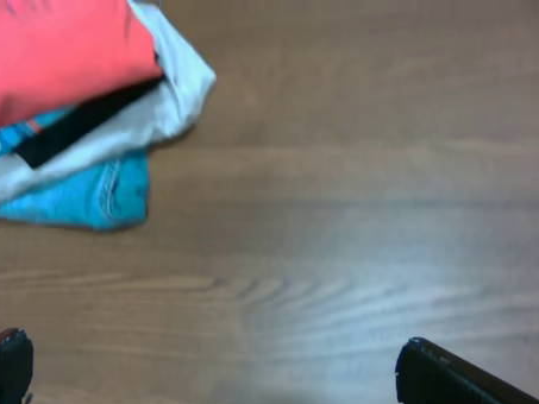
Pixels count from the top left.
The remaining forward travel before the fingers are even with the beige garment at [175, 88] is 39.7 centimetres.
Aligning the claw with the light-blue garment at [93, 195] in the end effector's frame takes 13.9 centimetres left and 9.7 centimetres down.
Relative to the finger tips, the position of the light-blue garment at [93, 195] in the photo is higher.
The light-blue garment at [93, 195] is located 36.7 centimetres from the end effector's fingertips.
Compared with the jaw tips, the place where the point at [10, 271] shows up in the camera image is higher.
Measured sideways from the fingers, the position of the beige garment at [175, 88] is 5.0 centimetres left.
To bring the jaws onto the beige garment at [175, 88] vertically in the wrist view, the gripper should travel 0.7 centimetres up.
